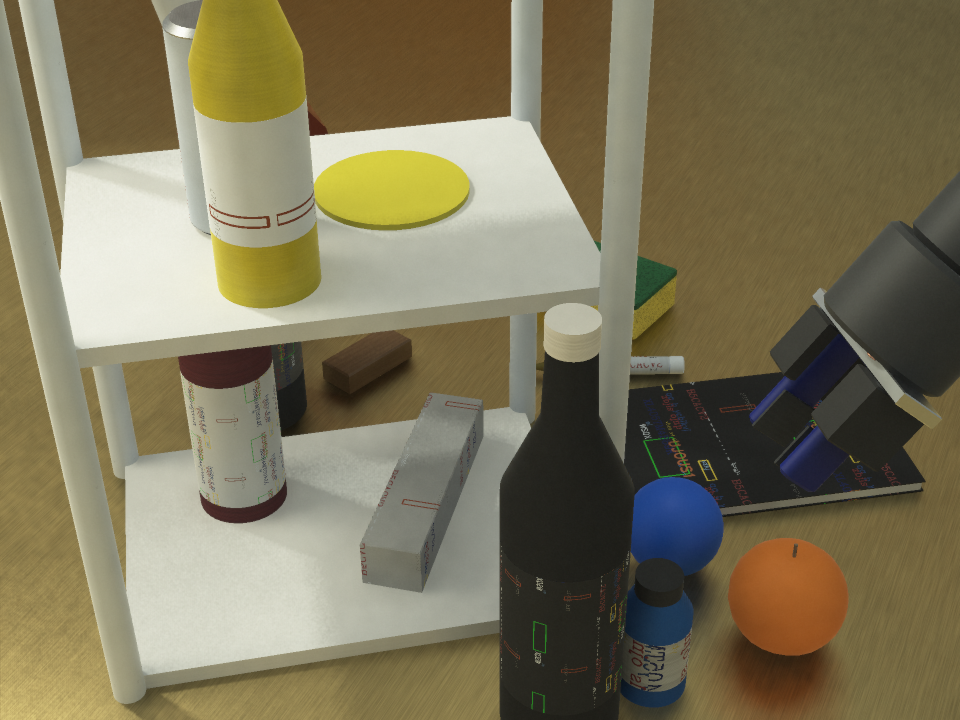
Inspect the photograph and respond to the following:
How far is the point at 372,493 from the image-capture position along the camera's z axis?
1070 mm

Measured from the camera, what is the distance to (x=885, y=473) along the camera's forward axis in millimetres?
1088

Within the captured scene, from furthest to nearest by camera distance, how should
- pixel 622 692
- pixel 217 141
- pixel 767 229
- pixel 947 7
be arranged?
pixel 947 7 > pixel 767 229 > pixel 622 692 > pixel 217 141

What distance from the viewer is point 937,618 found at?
978 millimetres

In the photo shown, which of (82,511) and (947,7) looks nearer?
(82,511)

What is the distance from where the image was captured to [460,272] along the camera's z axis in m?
0.838

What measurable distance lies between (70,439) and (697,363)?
0.597 meters

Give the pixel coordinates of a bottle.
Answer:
(565,542)

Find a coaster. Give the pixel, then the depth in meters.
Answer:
[391,190], 0.912 meters

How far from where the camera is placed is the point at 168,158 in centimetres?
95.9

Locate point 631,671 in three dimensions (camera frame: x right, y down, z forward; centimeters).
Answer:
(9.6, 19.7, 90.5)

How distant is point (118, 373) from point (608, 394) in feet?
1.295

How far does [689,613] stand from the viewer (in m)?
0.887

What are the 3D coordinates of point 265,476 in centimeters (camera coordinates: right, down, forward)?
(-15.4, 8.4, 103.0)

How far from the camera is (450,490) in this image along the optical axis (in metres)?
1.029

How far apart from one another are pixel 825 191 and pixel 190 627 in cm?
83.0

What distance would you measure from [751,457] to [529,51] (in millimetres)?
360

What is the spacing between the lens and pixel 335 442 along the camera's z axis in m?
1.120

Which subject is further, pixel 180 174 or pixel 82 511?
pixel 180 174
